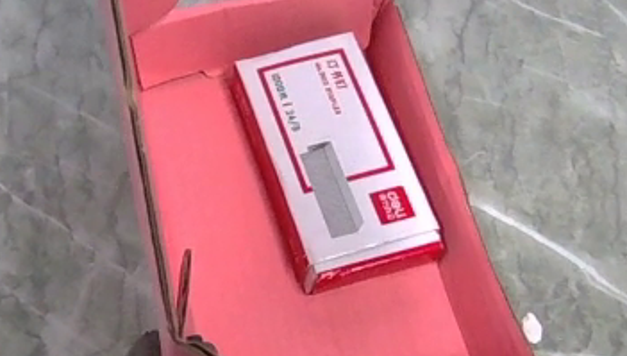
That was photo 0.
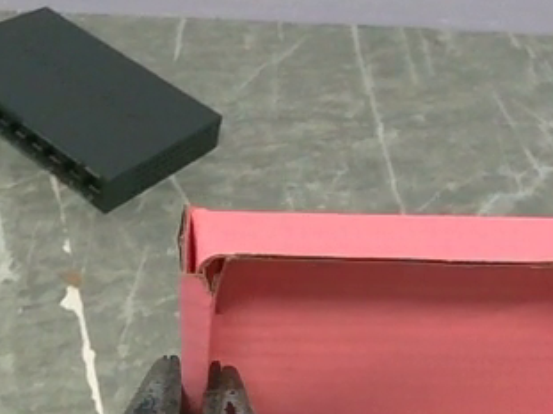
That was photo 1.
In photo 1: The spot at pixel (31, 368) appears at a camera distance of 0.341 meters.
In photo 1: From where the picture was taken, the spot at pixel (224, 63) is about 0.582 meters away.
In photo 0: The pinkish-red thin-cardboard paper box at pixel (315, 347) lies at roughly 0.207 meters from the camera.
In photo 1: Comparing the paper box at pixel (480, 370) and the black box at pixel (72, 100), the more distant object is the black box.
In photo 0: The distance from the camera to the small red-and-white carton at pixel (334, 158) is 0.217 meters.
